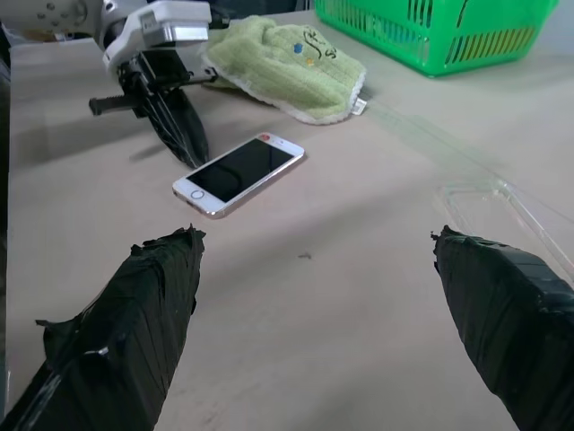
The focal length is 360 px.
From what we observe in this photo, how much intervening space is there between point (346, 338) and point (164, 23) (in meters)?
0.255

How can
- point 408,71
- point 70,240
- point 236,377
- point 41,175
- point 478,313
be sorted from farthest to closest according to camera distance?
point 408,71
point 41,175
point 70,240
point 236,377
point 478,313

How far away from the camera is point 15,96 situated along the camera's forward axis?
1.363 feet

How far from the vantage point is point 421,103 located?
404 mm

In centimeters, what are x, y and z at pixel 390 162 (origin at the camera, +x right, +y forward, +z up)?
(9.7, 31.9, 4.7)

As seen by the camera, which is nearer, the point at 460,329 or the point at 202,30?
the point at 460,329

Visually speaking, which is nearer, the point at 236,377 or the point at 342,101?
the point at 236,377

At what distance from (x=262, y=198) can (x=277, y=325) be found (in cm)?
11.0

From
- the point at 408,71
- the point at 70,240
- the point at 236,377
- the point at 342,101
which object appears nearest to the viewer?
the point at 236,377

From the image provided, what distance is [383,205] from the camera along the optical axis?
0.274 meters

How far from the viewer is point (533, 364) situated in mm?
62

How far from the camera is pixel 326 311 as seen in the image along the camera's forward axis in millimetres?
206

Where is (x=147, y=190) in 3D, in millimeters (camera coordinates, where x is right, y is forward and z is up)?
(-111, 288, 20)

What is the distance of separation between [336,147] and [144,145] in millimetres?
183

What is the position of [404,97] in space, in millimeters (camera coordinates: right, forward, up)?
(144, 417, 139)

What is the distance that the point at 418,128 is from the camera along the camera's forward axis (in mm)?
362

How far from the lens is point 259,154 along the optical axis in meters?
0.322

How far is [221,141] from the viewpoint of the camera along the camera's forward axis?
34.4 cm

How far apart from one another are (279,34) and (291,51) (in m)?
0.025

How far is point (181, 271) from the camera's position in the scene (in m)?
0.085

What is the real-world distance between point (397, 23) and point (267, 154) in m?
0.300

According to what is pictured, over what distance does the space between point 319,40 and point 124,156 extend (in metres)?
0.241

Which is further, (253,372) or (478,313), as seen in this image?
(253,372)
